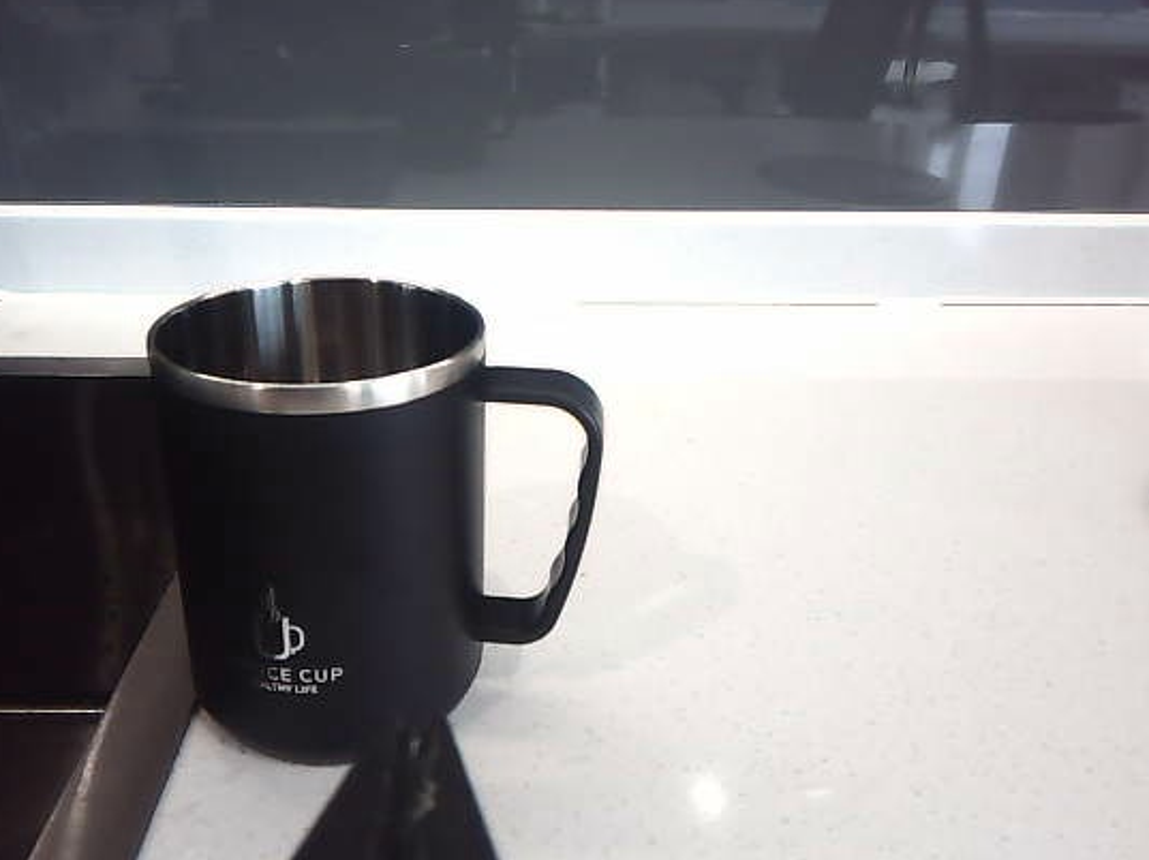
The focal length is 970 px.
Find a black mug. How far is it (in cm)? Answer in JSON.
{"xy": [328, 535], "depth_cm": 22.4}
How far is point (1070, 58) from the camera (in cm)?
59.6
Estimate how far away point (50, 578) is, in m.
0.444
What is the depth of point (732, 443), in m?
0.441
